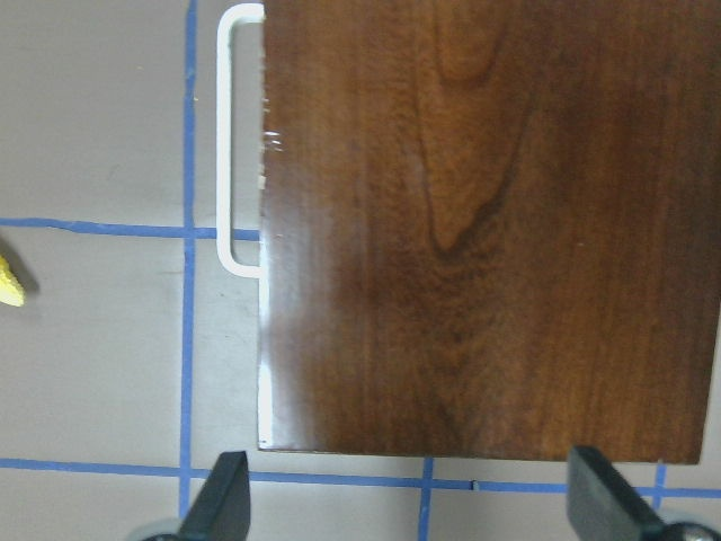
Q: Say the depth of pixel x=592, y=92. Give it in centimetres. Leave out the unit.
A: 28.0
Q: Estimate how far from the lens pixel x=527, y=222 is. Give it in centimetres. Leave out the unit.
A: 28.8
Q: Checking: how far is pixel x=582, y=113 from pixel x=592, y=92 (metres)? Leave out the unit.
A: 0.012
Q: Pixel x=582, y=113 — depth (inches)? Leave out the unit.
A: 11.1
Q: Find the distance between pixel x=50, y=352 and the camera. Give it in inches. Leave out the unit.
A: 19.7
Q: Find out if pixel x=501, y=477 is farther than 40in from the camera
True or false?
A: False.
